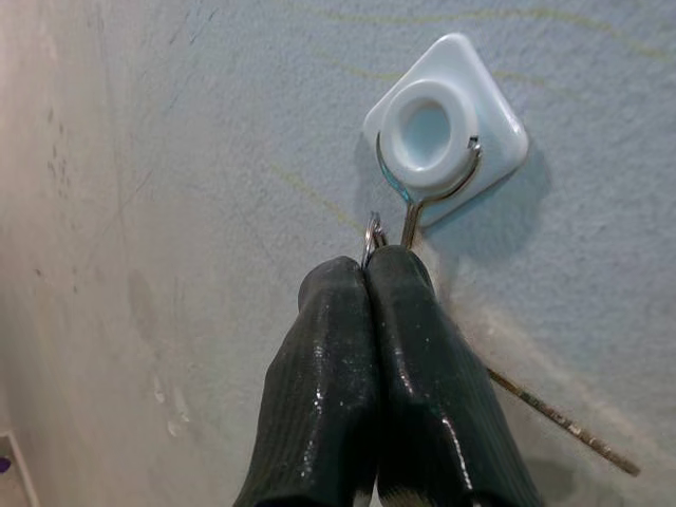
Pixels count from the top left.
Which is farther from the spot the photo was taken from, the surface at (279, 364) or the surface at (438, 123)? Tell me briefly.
The surface at (438, 123) lies farther out.
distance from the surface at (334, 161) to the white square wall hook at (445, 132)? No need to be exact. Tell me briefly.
Estimated: 5 centimetres.
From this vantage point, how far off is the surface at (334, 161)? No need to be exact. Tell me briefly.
15 centimetres from the camera.
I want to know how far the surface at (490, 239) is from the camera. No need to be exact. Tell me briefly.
The surface at (490, 239) sits about 11 centimetres away.
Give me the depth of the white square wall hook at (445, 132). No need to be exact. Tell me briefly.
The white square wall hook at (445, 132) sits about 11 centimetres away.
